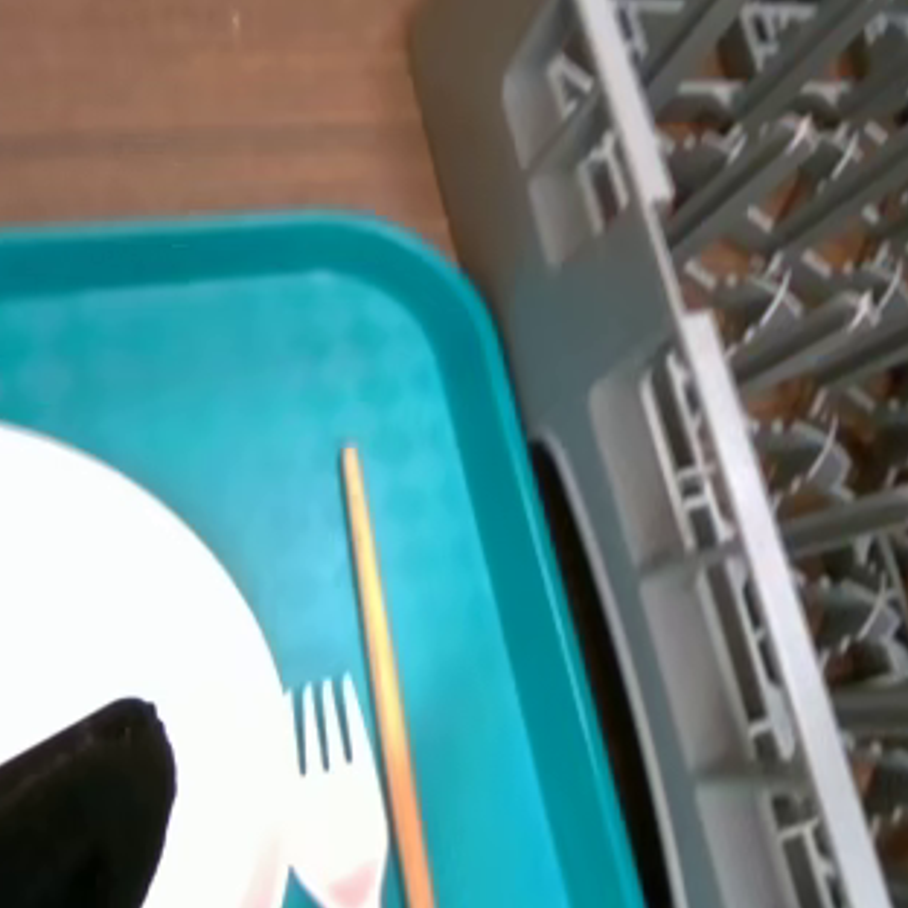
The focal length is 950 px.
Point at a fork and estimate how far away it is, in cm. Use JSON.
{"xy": [339, 830], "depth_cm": 24.1}
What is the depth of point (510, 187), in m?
0.277
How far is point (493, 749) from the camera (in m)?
0.268
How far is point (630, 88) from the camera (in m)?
0.228
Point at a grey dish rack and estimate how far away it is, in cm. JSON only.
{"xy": [883, 603], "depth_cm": 29.6}
